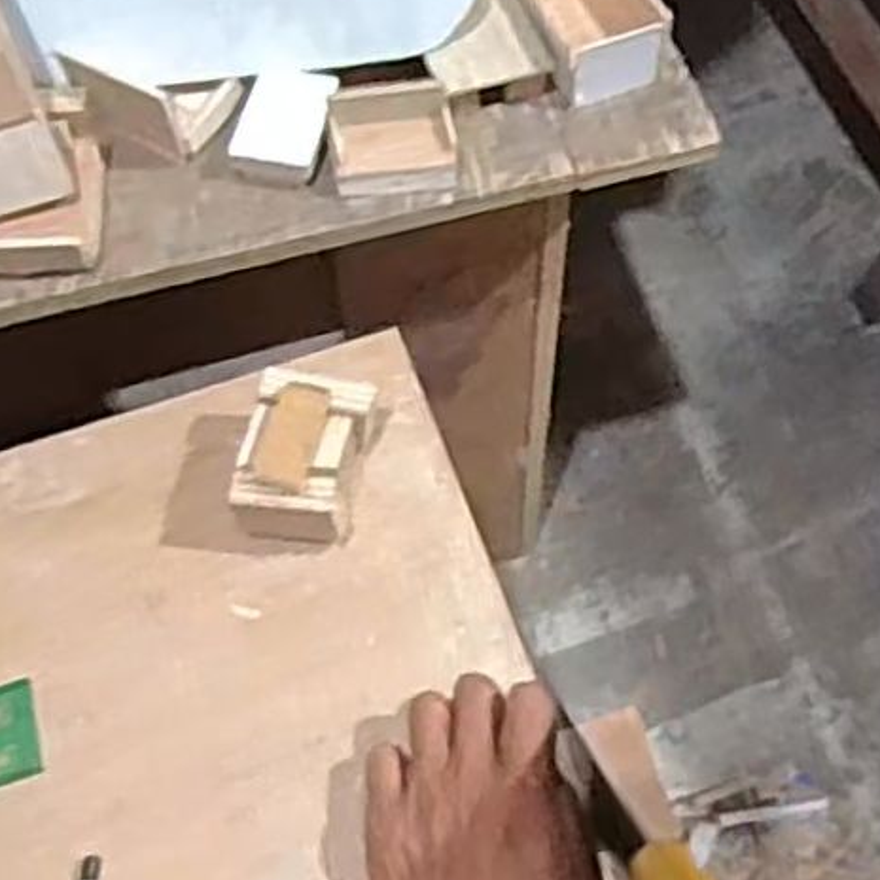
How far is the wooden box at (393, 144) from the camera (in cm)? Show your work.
Opposite edges: (328, 139), (457, 140)
Physical span ~ 7.4 cm
Apparent span = sqrt((457 - 328)**2 + (140 - 139)**2) = 129 px
Focal length ~ 1220 px
Distance from the camera = focal length * physical span / apparent span = 1220 * 7.4 / 129 = 70.0 cm
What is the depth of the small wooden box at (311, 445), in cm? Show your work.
Opposite edges: (320, 375), (280, 539)
Physical span ~ 8.4 cm
Apparent span = sqrt((320 - 280)**2 + (539 - 375)**2) = 169 px
Distance from the camera = focal length * physical span / apparent span = 1220 * 8.4 / 169 = 60.6 cm
